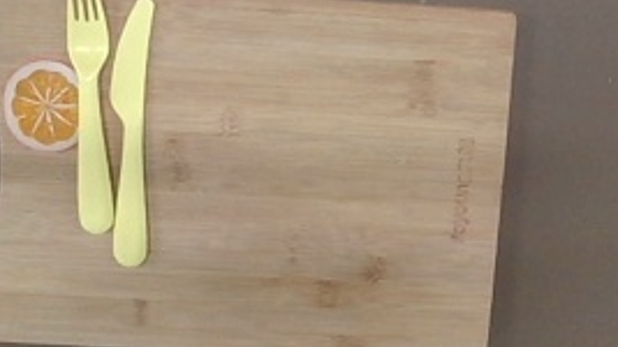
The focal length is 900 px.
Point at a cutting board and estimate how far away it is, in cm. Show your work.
Position in the image: (327, 135)
Opposite edges: (1, 160), (500, 189)
Size in the image = sqrt((500 - 1)**2 + (189 - 160)**2) = 500 px
Real size ~ 32.4 cm
Depth = focal length * real size / size in the image = 900 * 32.4 / 500 = 58.3 cm
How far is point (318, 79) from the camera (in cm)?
57.6
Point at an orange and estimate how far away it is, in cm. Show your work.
Position in the image: (38, 105)
Opposite edges: (40, 61), (40, 149)
Size in the image = 149 - 61 = 88 px
Real size ~ 5.6 cm
Depth = focal length * real size / size in the image = 900 * 5.6 / 88 = 57.3 cm
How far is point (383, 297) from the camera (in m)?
0.598
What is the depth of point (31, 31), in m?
0.563
